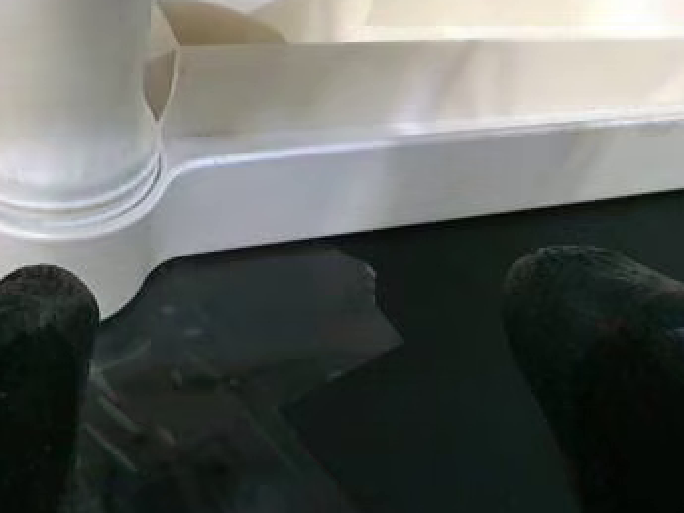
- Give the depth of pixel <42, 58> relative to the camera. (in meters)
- 0.164 m
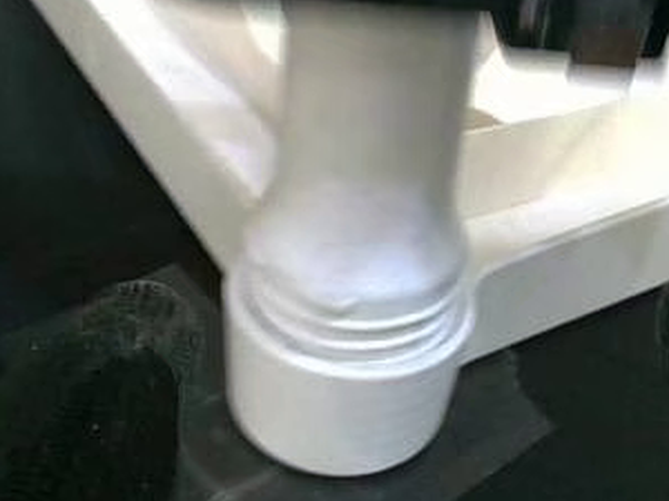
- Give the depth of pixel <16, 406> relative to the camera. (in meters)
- 0.075 m
